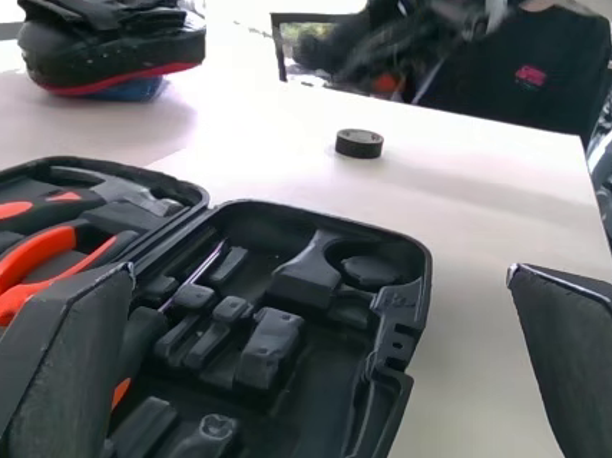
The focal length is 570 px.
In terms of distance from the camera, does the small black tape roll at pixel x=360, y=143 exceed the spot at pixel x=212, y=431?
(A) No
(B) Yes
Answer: (B) Yes
